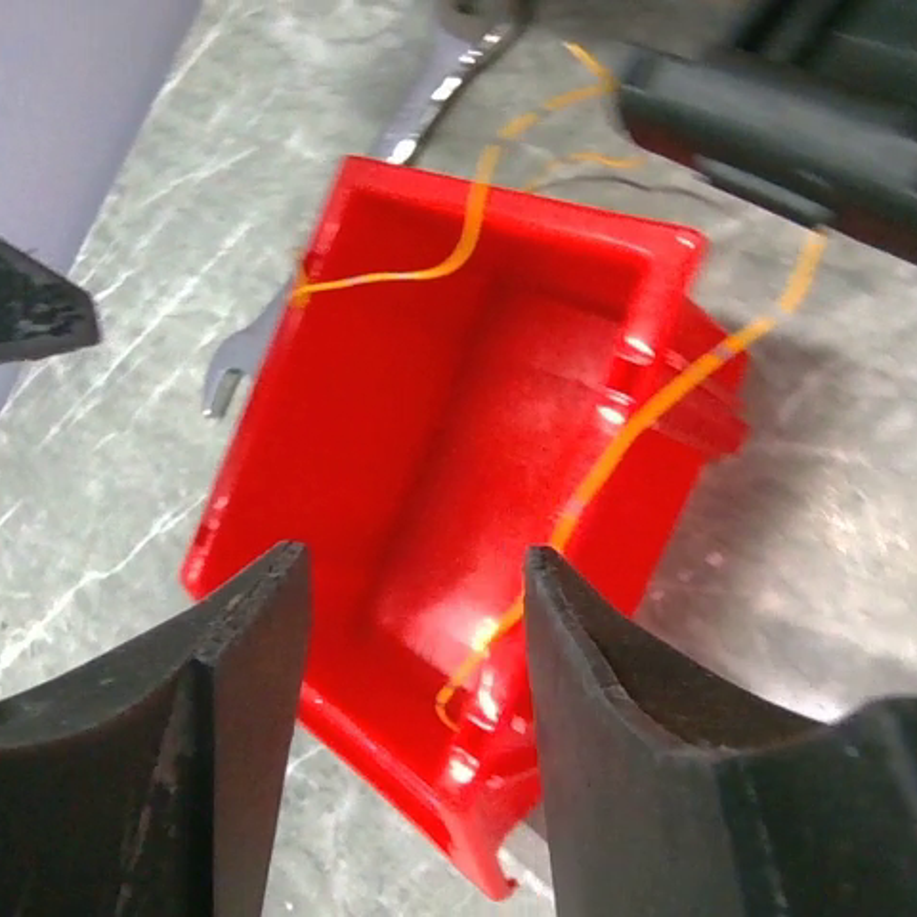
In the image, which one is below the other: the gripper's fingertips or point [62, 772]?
point [62, 772]

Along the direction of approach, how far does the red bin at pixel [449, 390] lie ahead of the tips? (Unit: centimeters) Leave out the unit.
13.1

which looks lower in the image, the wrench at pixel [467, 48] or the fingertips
the fingertips

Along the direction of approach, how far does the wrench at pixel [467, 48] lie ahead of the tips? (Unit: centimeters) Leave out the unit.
25.2

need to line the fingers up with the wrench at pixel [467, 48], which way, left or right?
right

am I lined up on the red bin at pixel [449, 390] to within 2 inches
no

